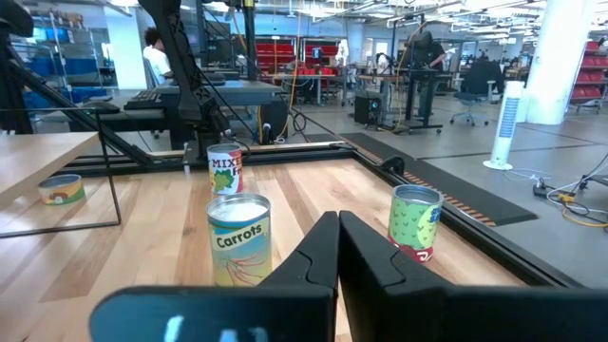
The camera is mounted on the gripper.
(1) Checking: how far is the green can at x=416, y=223 from pixel x=205, y=177? I need it in millimetres.
Solution: around 479 mm
(2) Checking: how far is pixel x=415, y=280 from pixel x=422, y=306? I need it in millimetres.
Solution: around 15 mm
(3) Checking: how far is pixel x=363, y=263 from pixel x=442, y=51? I need it in millimetres.
Solution: around 5347 mm
(4) Checking: how far is pixel x=373, y=99 from pixel x=155, y=172? I need it in millimetres.
Solution: around 4407 mm
(5) I'm trying to figure out if the green can at x=416, y=223 or pixel x=205, y=177 is closer to the camera. Which?
Solution: the green can at x=416, y=223
(6) How far does the camera sit from pixel x=415, y=280? I need it in millimetres.
Solution: around 61 mm
(7) Camera-to-pixel x=422, y=306 range? I need it in millimetres.
Solution: around 46 mm
(8) Depth to pixel x=373, y=99, please. I need it in millimetres.
Solution: around 4737 mm
